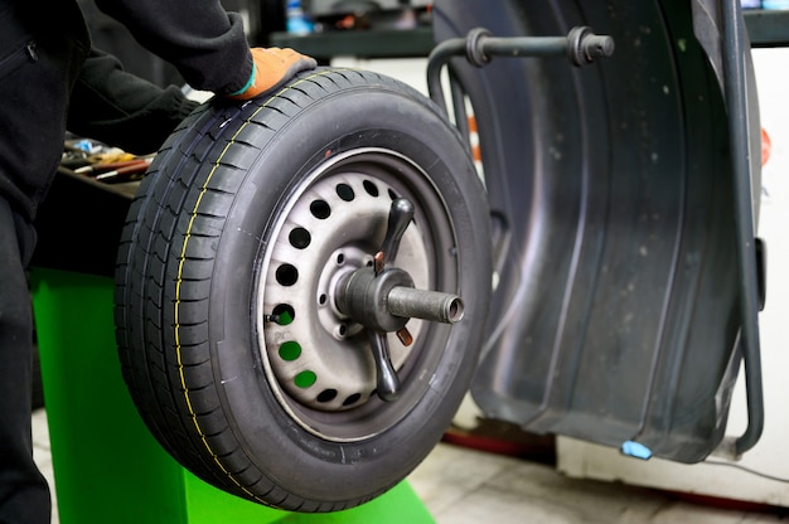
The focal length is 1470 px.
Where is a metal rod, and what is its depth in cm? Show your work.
Position in the image: (513, 48)
Edge pixels: (427, 63), (613, 39)
Span in the image = √((613 - 427)² + (63 - 39)²) = 188 px
Physical span ≈ 31.3 cm
Depth = focal length × physical span / span in the image = 1470 × 31.3 / 188 = 244.7 cm
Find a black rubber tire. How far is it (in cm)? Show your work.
Position in the image: (230, 255)
Edge pixels: (245, 496), (339, 69)
Span in the image = √((339 - 245)² + (496 - 69)²) = 437 px
Physical span ≈ 60.7 cm
Depth = focal length × physical span / span in the image = 1470 × 60.7 / 437 = 204.2 cm
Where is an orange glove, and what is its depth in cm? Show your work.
Position in the image: (272, 71)
Edge pixels: (227, 96), (303, 54)
Span in the image = √((303 - 227)² + (96 - 54)²) = 87 px
Physical span ≈ 12.1 cm
Depth = focal length × physical span / span in the image = 1470 × 12.1 / 87 = 204.4 cm
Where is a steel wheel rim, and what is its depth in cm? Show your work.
Position in the image: (311, 272)
Edge pixels: (324, 438), (372, 149)
Span in the image = √((372 - 324)² + (438 - 149)²) = 293 px
Physical span ≈ 42.9 cm
Depth = focal length × physical span / span in the image = 1470 × 42.9 / 293 = 215.2 cm
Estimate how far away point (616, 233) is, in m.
2.837
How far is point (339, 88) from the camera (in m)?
2.067
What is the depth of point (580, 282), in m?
2.874
